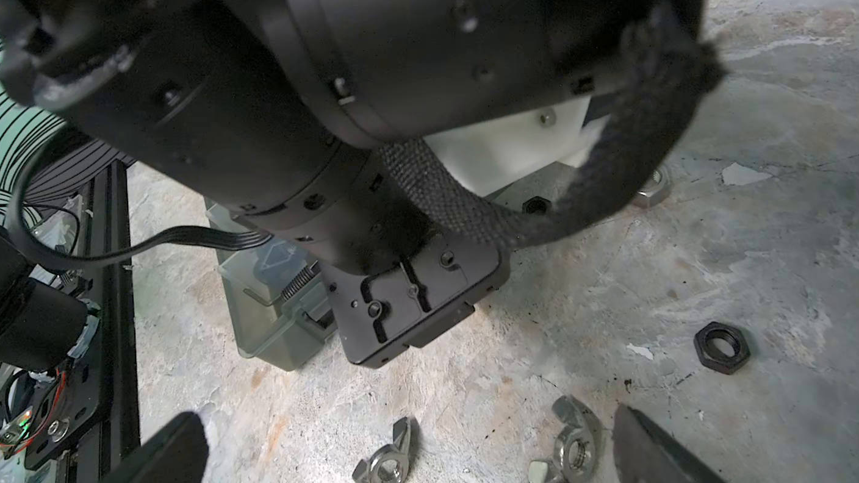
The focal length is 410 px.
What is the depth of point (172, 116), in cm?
8.1
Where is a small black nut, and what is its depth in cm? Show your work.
Position in the image: (726, 363)
Edges: (701, 363), (742, 331)
Span in pixels = sqrt((742 - 701)**2 + (363 - 331)**2) = 52 px
Real span ~ 2.2 cm
Depth = focal length * real span / span in pixels = 410 * 2.2 / 52 = 17.3 cm
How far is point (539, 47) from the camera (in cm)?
6.1
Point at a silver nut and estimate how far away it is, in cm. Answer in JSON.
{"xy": [662, 191], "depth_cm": 23.4}
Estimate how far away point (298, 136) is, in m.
0.10
